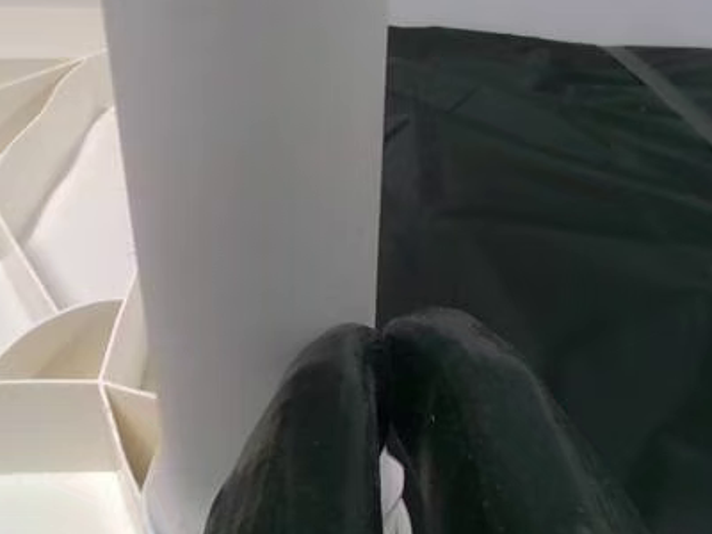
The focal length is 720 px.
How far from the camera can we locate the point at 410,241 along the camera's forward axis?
1.031 feet

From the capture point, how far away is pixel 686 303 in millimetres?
286

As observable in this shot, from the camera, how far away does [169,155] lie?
0.09 meters

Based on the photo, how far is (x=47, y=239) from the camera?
284mm

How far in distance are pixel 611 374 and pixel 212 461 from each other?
0.17 m

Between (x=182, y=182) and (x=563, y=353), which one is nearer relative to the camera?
(x=182, y=182)

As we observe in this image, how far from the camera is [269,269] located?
9.4 cm

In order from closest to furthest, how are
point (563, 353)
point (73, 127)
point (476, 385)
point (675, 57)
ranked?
point (476, 385)
point (563, 353)
point (73, 127)
point (675, 57)

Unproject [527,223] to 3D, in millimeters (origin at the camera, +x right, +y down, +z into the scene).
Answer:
(79, -20, 336)

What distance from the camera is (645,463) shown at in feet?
0.69

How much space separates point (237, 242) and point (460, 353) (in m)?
0.03

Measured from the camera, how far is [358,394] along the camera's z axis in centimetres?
7.3

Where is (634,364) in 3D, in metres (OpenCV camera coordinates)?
(0.096, 0.034, 0.251)

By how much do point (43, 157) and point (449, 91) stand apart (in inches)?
9.97

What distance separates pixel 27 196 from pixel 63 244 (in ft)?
0.14

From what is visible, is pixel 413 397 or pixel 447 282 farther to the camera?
pixel 447 282

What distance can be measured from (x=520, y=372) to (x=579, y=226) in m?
0.28

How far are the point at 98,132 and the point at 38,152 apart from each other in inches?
2.02

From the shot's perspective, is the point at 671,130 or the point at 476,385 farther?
the point at 671,130

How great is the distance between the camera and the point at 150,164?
0.09 metres

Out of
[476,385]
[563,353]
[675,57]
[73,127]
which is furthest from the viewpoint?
[675,57]

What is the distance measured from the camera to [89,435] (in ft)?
0.53

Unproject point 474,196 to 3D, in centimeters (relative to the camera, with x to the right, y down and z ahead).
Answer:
(5.7, -3.5, 35.4)
